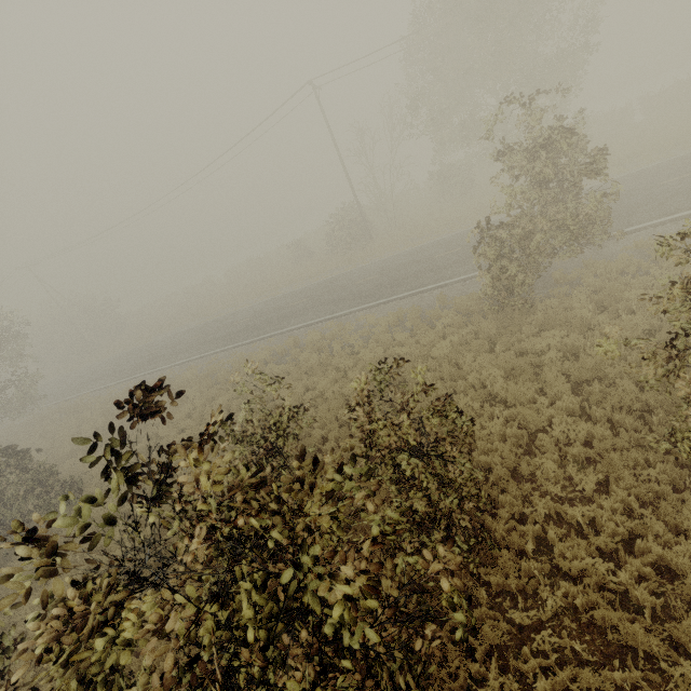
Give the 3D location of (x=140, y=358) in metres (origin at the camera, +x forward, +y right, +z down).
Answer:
(28.83, -17.07, 1.13)

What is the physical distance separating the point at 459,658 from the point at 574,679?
1522 mm

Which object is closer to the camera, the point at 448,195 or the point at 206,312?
the point at 448,195

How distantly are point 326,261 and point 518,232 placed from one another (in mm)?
21224

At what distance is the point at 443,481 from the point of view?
557 centimetres

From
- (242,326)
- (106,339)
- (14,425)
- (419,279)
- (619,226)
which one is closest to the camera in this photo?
(619,226)

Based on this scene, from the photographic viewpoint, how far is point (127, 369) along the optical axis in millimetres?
27781

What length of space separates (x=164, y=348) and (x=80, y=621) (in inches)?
1129

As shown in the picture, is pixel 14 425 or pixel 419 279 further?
pixel 14 425

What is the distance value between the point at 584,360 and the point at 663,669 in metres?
5.72

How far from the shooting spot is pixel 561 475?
273 inches

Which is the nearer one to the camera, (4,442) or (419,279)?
(419,279)

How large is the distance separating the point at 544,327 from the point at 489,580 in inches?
302

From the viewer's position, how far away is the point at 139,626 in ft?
8.13

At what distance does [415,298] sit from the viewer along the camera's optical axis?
1655 centimetres

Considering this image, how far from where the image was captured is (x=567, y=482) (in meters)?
6.69

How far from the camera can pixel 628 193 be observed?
1555 cm

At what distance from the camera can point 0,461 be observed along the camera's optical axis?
11.7 meters

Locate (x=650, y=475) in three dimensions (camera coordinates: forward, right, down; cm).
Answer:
(607, 536, 229)

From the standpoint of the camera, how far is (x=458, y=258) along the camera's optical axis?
699 inches

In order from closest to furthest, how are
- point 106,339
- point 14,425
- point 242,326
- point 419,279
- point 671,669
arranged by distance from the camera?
point 671,669, point 419,279, point 242,326, point 14,425, point 106,339

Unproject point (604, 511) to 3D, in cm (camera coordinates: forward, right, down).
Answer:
(592, 443, 284)

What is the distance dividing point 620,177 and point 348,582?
77.0 feet
